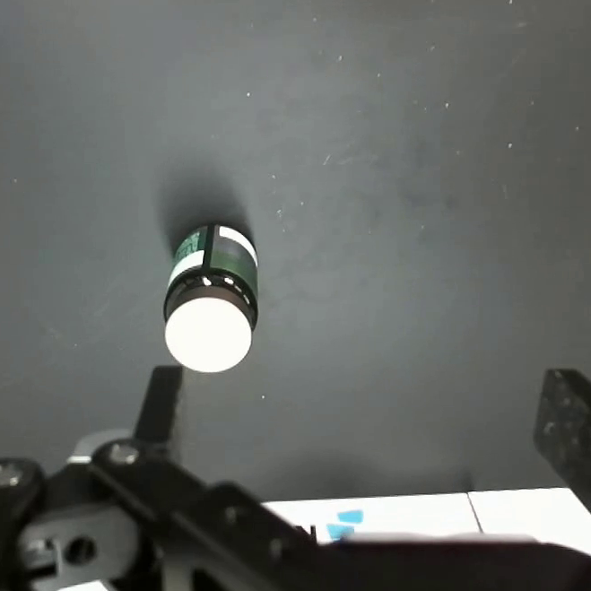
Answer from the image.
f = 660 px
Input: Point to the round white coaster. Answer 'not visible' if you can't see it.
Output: not visible
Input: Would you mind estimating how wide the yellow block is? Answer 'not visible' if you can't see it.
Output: not visible
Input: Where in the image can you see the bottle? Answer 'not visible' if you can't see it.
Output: (233, 261)
